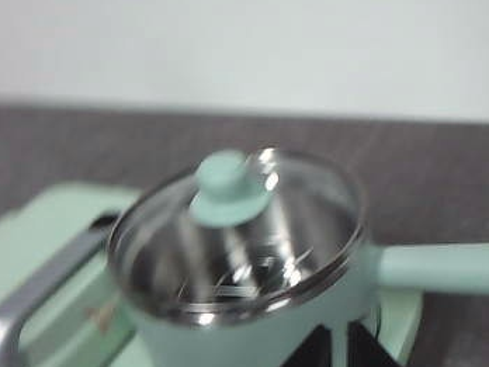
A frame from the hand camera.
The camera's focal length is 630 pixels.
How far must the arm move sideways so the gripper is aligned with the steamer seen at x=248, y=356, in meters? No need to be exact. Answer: 0.05 m to the left to line up with the steamer seen at x=248, y=356.
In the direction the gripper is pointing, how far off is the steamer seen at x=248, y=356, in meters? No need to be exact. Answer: Around 0.18 m forward.
